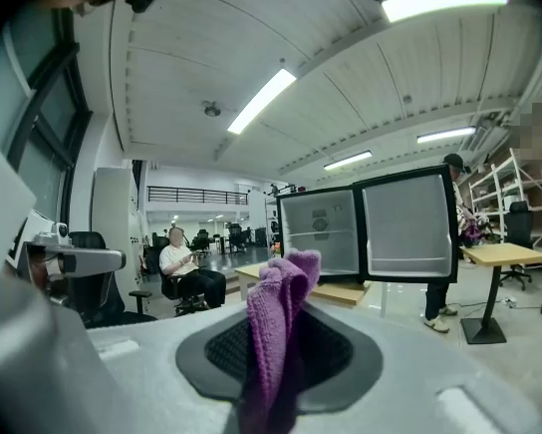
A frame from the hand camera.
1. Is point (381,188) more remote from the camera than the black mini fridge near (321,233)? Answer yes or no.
no
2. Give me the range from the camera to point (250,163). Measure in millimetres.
3736 millimetres
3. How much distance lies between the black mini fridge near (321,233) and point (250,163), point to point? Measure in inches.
130.1 inches
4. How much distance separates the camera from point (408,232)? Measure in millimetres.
443 millimetres
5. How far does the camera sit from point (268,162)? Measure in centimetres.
379.1 centimetres
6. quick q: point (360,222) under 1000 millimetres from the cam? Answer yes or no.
yes
